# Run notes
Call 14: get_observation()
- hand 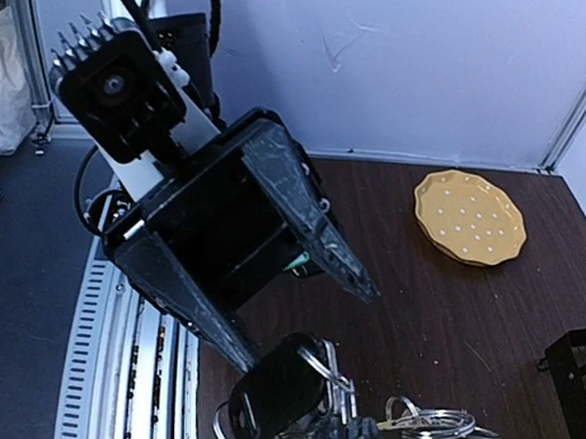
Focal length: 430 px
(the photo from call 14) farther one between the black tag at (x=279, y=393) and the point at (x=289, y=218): The point at (x=289, y=218)
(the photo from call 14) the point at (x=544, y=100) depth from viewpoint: 28.3 inches
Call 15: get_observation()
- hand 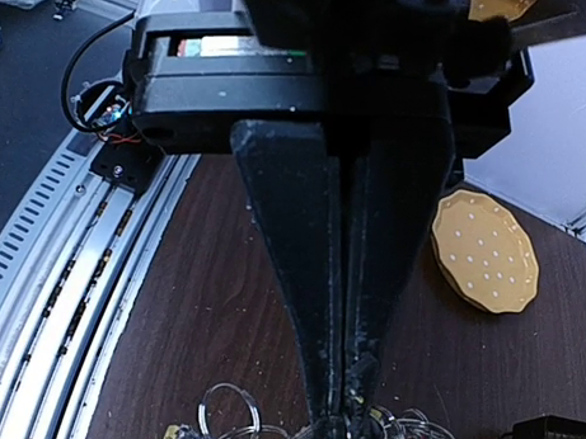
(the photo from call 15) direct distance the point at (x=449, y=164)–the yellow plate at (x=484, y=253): 21.4 inches
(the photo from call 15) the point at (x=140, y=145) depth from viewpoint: 18.7 inches
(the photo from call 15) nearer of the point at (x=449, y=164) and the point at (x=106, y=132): The point at (x=449, y=164)
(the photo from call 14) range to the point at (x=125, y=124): 5.7 inches
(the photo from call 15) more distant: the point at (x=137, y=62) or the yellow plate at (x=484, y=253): The yellow plate at (x=484, y=253)
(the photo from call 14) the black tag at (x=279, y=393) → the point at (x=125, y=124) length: 4.1 inches
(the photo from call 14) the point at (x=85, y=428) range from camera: 15.6 inches
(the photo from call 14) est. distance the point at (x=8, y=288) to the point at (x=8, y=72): 13.6 inches
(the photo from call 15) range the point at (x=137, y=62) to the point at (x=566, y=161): 29.9 inches
